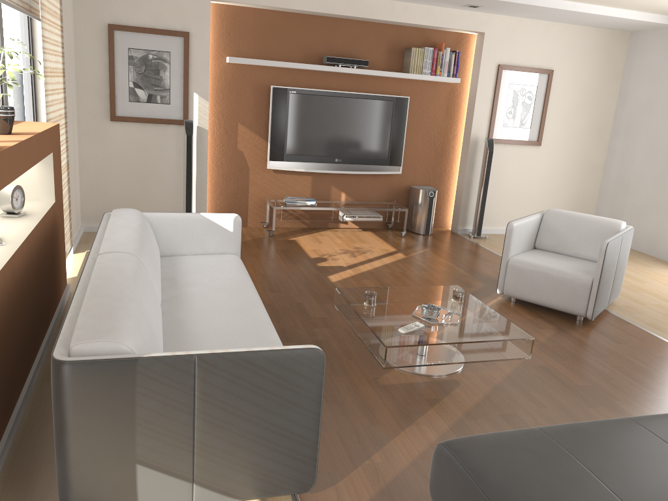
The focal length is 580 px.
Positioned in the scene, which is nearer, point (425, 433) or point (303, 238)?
point (425, 433)

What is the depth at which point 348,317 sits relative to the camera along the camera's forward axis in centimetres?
357

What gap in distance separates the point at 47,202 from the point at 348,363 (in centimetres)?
214

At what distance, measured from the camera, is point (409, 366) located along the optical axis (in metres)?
3.06

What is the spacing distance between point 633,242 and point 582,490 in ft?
19.2

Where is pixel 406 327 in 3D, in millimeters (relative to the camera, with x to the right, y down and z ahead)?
(399, 428, 3203)

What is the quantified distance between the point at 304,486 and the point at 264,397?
0.44m

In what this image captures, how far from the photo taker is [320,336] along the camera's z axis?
3.78 meters

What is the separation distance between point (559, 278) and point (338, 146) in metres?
3.01

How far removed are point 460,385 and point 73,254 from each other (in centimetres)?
357

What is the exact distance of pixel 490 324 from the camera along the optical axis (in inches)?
134

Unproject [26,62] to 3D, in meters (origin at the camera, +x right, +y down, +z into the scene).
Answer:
(-2.40, -1.47, 4.51)

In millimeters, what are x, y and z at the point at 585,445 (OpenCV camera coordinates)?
(937, 725, 2155)

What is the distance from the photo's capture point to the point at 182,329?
9.27 feet

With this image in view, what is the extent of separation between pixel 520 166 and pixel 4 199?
18.6 ft

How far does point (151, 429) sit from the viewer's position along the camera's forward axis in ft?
6.44

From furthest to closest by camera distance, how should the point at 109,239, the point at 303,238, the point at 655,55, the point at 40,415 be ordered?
1. the point at 655,55
2. the point at 303,238
3. the point at 109,239
4. the point at 40,415

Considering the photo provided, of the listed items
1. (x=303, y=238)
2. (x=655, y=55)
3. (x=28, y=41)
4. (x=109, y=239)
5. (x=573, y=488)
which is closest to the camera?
(x=573, y=488)

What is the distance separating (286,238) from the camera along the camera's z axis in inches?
243

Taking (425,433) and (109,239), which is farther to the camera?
(109,239)

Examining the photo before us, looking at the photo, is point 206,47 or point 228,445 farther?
point 206,47

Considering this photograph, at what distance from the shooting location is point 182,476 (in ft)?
6.73

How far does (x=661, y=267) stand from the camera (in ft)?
20.4
